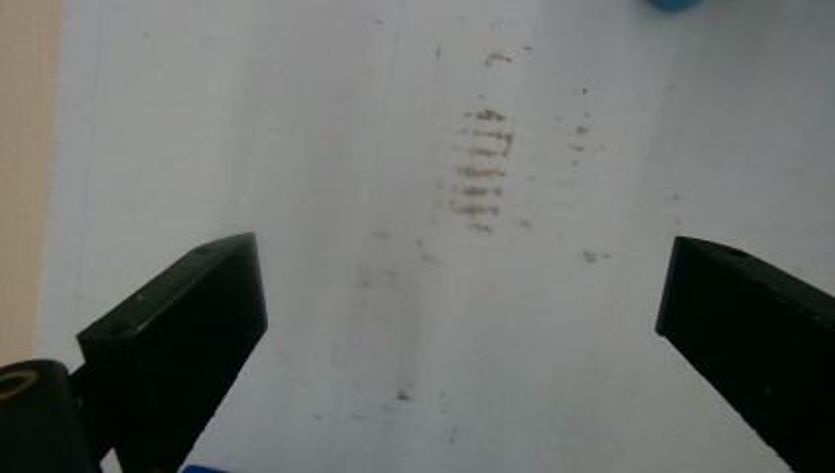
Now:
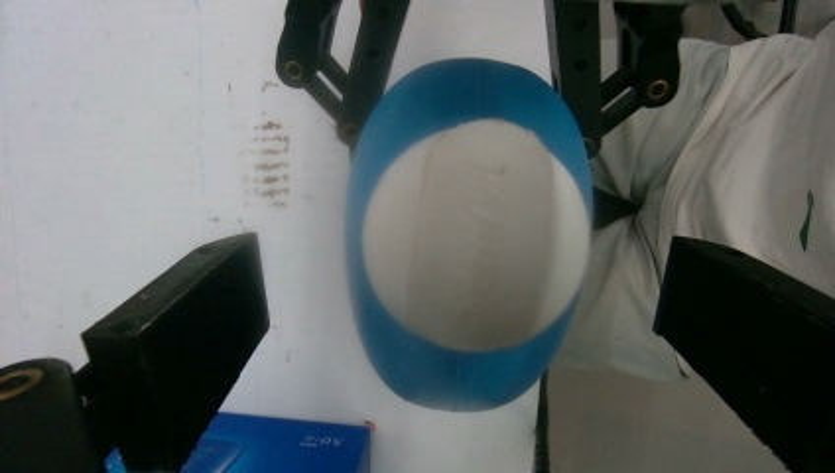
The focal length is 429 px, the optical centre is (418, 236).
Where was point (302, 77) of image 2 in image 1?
moved
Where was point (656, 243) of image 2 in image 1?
out of view
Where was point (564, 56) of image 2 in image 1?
moved
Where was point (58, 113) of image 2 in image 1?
[177, 52]
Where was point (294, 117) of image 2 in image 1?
[525, 109]
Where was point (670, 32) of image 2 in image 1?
moved
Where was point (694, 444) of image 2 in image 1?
out of view
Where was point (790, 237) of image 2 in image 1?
out of view
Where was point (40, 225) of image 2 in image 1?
[124, 207]
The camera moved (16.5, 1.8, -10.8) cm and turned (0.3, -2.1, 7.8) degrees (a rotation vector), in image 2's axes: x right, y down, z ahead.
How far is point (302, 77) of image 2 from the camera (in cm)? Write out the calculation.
In image 1: it moved, so can't triangulate
Depth by eye ≈ 10.0 cm
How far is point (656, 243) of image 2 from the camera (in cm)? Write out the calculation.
In image 1: out of view, so can't triangulate
Depth by eye ≈ 44.9 cm
